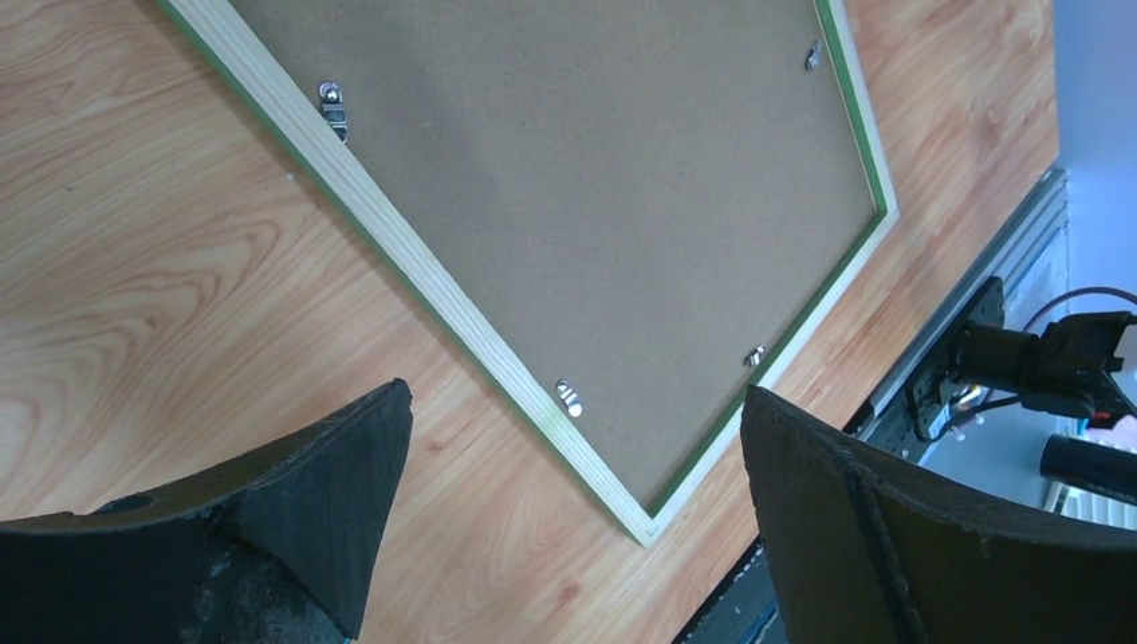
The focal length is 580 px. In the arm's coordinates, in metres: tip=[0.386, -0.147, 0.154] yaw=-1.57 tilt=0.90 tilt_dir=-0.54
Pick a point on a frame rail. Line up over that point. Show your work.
Frame rail: pixel (456, 302)
Spot straight below the gripper: (404, 322)
Error right in the picture ≈ 0.018 m
Error up in the picture ≈ 0.010 m
Picture right, in the arm's axes = (cos(yaw), sin(yaw)) = (cos(-1.57), sin(-1.57)) = (0.001, -1.000)
Picture up, in the arm's axes = (-sin(yaw), cos(yaw)) = (1.000, 0.001)
Move = error right · picture right + error up · picture up = 0.018 · (0.001, -1.000) + 0.010 · (1.000, 0.001) = (0.010, -0.018) m
Goal = tip + move = (0.386, -0.147) + (0.010, -0.018) = (0.396, -0.165) m
Distance to move = √(0.010² + (-0.018)²) = 0.021 m
Lined up before the move (within 0.02 m)? 0.021 ≥ 0.02, so no
